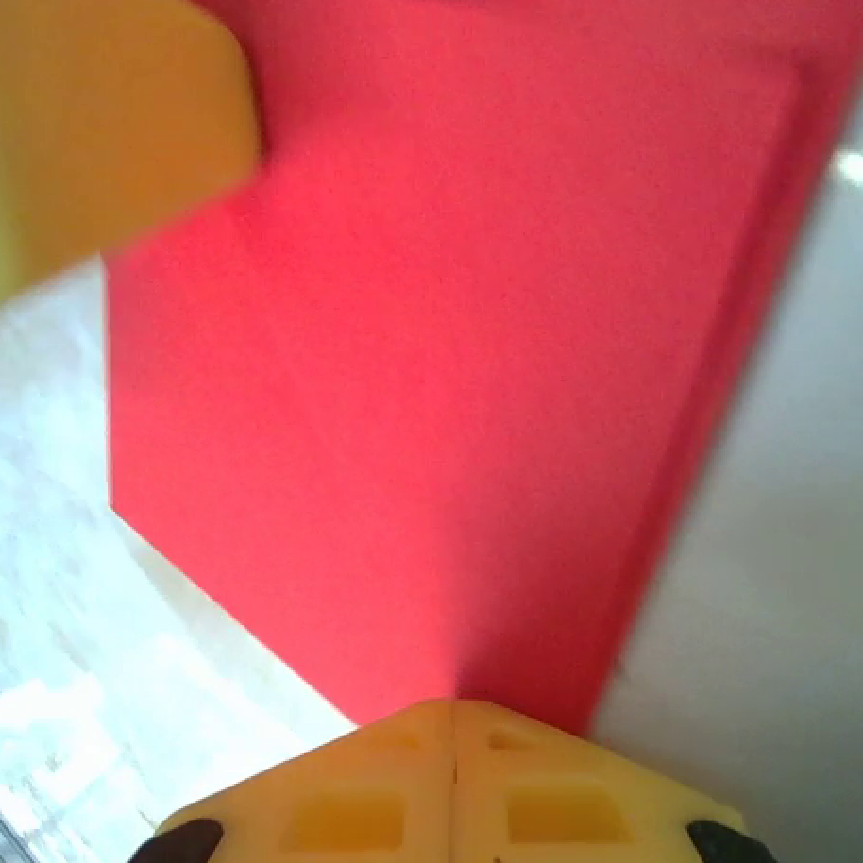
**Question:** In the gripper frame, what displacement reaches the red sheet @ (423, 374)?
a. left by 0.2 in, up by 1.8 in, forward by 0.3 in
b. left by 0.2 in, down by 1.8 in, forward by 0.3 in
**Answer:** a

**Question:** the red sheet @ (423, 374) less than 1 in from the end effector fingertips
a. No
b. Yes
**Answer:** a

